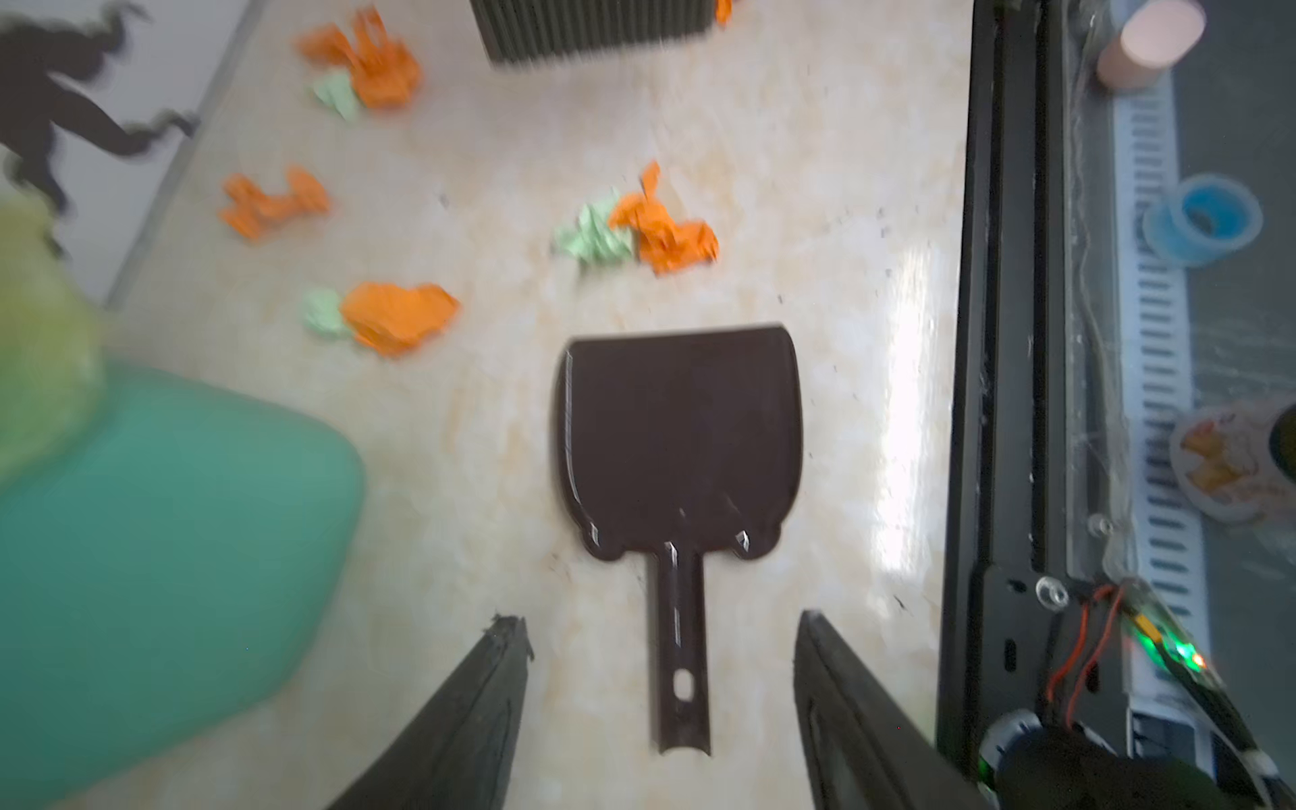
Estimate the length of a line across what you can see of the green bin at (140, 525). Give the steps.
Actual size: about 17.7 cm
Edge pixels: (181, 379), (181, 739)
Size in pixels = 739 - 379 = 360 px
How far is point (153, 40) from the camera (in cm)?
44.8
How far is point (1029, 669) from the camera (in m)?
0.262
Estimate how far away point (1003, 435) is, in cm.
28.9
